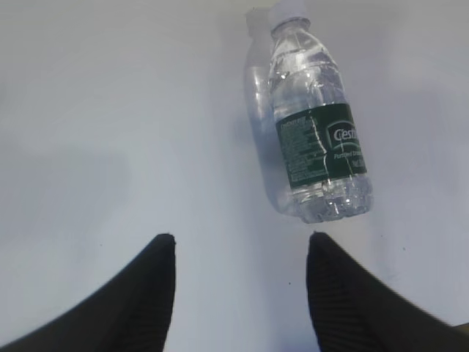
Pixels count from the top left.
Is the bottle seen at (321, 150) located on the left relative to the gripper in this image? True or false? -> False
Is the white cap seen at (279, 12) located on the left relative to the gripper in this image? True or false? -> False
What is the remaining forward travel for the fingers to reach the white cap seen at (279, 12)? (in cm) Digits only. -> 21.4
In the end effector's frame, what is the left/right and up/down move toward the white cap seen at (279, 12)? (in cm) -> 3.2 right, 8.2 up
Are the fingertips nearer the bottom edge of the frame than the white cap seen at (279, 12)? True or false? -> True
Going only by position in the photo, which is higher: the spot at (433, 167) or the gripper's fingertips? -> The spot at (433, 167)
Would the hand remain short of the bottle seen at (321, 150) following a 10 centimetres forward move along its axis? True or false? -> True
